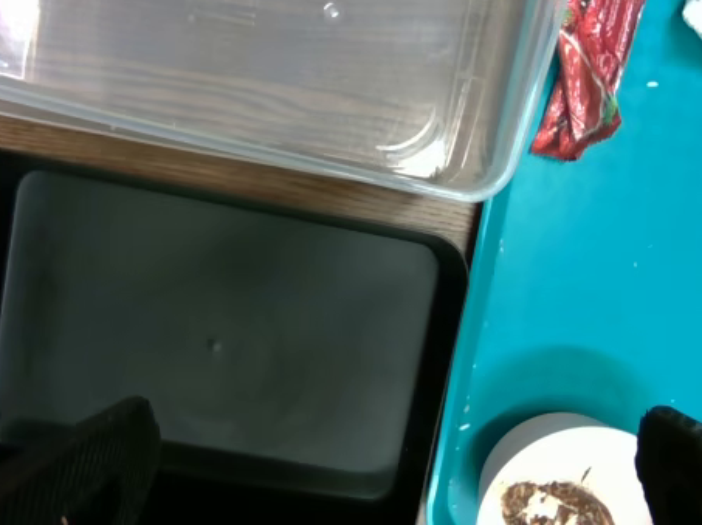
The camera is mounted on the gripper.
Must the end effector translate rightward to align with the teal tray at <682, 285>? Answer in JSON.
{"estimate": true}

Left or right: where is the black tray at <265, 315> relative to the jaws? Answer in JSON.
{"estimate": "left"}

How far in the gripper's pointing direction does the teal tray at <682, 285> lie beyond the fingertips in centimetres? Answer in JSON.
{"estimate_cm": 20.2}

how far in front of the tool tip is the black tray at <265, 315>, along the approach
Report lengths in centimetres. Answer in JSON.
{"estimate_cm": 18.5}

